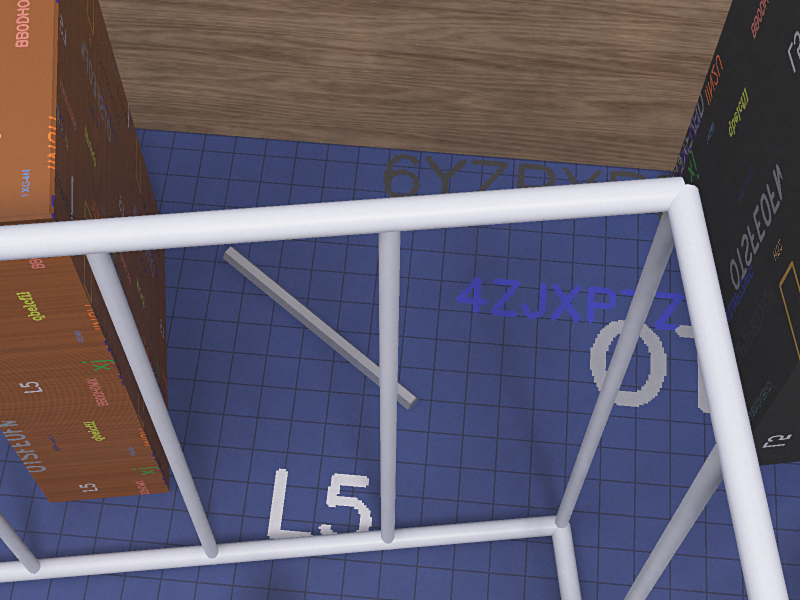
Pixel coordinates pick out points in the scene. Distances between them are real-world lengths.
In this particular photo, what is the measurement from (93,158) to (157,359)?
104mm

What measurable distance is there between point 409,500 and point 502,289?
0.08 metres

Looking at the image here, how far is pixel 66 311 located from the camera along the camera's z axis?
0.31m

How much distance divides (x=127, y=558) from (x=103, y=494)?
2.3 centimetres

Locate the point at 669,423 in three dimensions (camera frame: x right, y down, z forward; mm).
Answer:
(86, 39, 439)

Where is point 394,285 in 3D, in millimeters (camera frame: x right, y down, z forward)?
(-1, -3, 265)

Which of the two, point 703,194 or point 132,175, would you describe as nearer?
point 132,175

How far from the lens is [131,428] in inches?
14.88

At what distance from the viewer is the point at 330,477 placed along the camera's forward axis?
16.91 inches

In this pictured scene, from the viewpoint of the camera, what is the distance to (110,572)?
1.347ft

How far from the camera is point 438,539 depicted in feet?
1.36

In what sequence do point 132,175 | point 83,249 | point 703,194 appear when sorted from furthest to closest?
point 703,194 → point 132,175 → point 83,249

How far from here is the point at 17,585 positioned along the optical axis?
1.355ft

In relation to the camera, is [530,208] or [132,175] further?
[132,175]

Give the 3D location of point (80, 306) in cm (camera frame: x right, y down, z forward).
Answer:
(-7.2, 0.1, 31.2)

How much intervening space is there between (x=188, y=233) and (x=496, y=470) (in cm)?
21.2

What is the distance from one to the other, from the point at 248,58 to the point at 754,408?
936 mm

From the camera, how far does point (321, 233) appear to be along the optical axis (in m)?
0.24

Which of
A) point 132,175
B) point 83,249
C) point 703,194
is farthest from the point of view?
point 703,194

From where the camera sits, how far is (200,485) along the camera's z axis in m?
0.43

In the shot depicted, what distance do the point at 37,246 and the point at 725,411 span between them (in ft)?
0.39

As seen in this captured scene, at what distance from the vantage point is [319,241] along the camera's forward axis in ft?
1.53

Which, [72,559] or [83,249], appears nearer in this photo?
[83,249]
